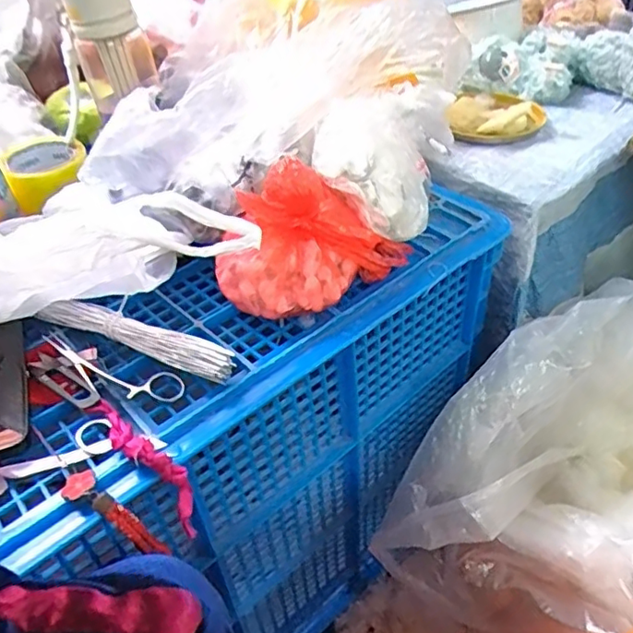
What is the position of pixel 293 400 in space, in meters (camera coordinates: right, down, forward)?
(-0.020, 0.073, 0.507)

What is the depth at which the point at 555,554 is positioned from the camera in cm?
53.9

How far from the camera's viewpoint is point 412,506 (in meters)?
0.586

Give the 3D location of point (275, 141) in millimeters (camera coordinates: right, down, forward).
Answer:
(-38, -162, 540)

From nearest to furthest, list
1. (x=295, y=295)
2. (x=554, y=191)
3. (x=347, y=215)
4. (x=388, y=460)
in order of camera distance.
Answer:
1. (x=295, y=295)
2. (x=347, y=215)
3. (x=554, y=191)
4. (x=388, y=460)

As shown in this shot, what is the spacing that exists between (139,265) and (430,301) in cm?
28.1

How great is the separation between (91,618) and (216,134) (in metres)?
0.373

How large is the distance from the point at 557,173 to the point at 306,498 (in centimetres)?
45.2

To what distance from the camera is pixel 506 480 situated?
554 millimetres

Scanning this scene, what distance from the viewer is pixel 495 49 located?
80.8 centimetres

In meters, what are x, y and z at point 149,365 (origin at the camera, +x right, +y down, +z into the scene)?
(-0.138, 0.041, 0.481)

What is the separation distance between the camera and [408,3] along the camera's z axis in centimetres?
51.0

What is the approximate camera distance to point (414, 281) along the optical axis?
1.793 feet

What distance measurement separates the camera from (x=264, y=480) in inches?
20.84

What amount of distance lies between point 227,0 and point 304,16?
0.087 meters

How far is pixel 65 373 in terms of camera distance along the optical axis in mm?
478

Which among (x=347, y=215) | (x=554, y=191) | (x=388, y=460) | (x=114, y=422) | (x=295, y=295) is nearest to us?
(x=114, y=422)

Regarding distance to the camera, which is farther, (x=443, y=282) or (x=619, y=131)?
(x=619, y=131)

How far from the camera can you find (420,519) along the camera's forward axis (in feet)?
1.868

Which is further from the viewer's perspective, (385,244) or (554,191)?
(554,191)

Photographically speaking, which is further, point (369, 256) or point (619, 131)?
point (619, 131)

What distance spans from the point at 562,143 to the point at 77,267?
0.581 metres

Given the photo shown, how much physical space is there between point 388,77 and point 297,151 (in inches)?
4.47
